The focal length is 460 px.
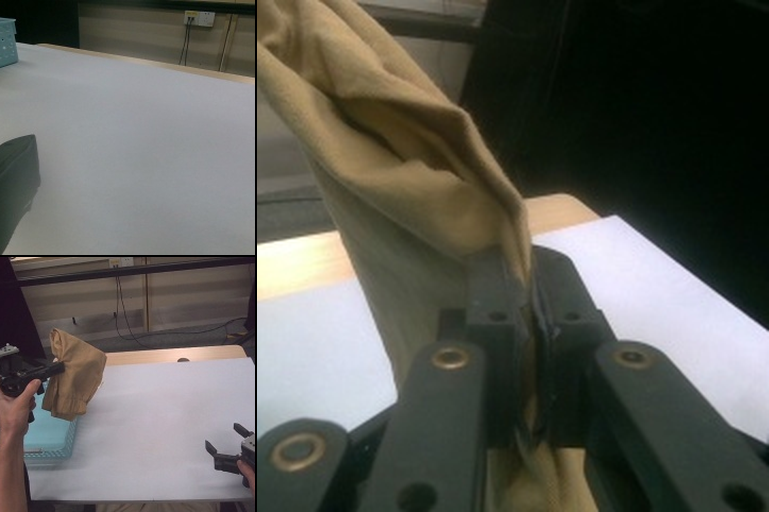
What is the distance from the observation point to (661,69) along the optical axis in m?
1.215

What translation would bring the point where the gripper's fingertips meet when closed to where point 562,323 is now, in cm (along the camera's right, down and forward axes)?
(0.9, 0.4, -3.5)

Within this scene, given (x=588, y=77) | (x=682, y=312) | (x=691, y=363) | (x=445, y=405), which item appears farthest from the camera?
(x=588, y=77)

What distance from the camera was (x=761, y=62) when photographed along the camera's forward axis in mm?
1043

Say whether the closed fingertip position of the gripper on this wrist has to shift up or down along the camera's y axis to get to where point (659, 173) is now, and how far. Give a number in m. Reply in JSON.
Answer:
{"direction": "up", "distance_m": 0.223}

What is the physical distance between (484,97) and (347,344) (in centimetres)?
133.0

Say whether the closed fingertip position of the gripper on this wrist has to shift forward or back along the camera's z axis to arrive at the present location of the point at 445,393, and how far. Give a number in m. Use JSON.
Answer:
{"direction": "back", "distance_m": 0.052}

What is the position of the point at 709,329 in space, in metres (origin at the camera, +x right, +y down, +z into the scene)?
(0.253, 0.095, 0.622)

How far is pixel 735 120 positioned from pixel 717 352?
709 millimetres

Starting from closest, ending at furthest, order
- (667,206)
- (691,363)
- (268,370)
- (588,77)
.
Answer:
(268,370) < (691,363) < (667,206) < (588,77)

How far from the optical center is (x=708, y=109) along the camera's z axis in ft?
3.727

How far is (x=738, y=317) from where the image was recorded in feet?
2.202

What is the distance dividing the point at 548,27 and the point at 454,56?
0.408 meters

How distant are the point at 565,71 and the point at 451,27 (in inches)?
14.88

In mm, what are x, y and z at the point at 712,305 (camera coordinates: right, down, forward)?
(275, 70, 671)

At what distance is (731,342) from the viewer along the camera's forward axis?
2.021 ft

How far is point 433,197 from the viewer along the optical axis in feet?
0.322

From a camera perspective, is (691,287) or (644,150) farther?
(644,150)

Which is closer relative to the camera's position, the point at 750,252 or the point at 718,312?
the point at 718,312

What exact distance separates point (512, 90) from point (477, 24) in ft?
0.767

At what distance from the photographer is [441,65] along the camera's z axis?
5.484ft

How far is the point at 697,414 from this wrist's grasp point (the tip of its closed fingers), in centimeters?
6.0

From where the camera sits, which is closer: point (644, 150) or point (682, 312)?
point (682, 312)

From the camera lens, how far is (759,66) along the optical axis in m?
1.046

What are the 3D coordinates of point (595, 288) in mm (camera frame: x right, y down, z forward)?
(102, 42, 601)

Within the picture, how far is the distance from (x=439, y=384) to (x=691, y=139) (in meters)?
1.234

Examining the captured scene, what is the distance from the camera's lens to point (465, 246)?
104 millimetres
